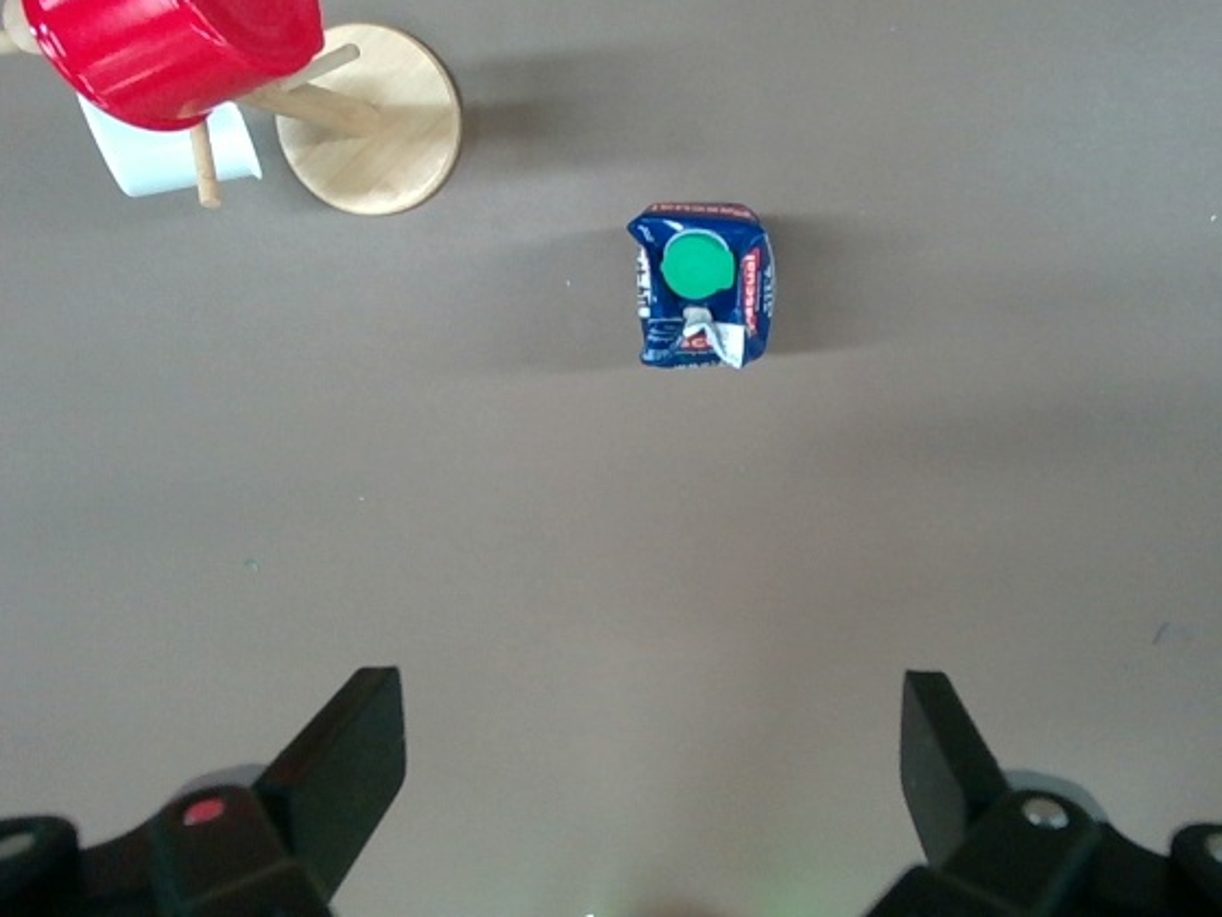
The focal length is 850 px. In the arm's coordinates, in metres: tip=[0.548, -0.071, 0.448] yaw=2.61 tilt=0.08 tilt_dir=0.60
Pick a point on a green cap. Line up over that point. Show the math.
Green cap: at (701, 267)
Going straight down, the gripper lands at: (711, 390)
Offset right in the picture ≈ 0.002 m
Offset up in the picture ≈ 0.087 m
Picture right, in the arm's axes = (cos(yaw), sin(yaw)) = (cos(2.61), sin(2.61)) = (-0.862, 0.507)
Picture up, in the arm's axes = (-sin(yaw), cos(yaw)) = (-0.507, -0.862)
Move = offset right × picture right + offset up × picture up = 0.002 × (-0.862, 0.507) + 0.087 × (-0.507, -0.862) = (-0.046, -0.074) m
Goal = tip + move = (0.548, -0.071) + (-0.046, -0.074) = (0.502, -0.145) m
Distance to move = √((-0.046)² + (-0.074)²) = 0.087 m
Lined up already (within 0.02 m)? 0.087 ≥ 0.02, so no
